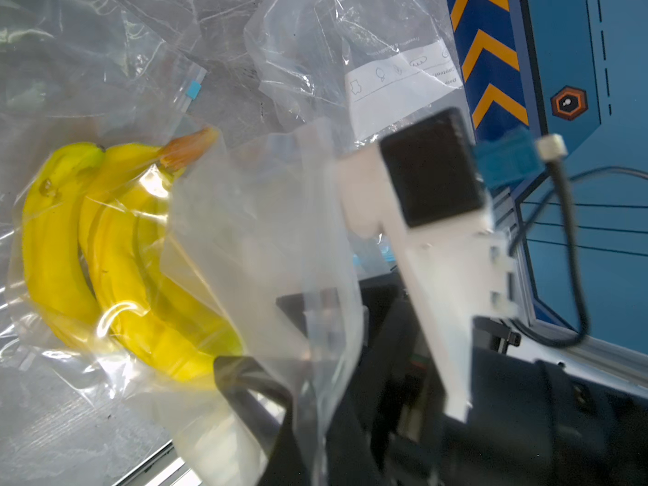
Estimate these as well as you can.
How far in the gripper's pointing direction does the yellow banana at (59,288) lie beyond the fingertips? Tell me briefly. Roughly 10.5 cm.
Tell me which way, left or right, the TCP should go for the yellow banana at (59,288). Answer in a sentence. For the yellow banana at (59,288), it's left.
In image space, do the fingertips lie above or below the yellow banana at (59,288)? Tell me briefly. The fingertips appear below the yellow banana at (59,288) in the picture.
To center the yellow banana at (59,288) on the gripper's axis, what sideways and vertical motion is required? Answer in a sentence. It's 18.1 cm to the left and 5.8 cm down in the gripper's frame.
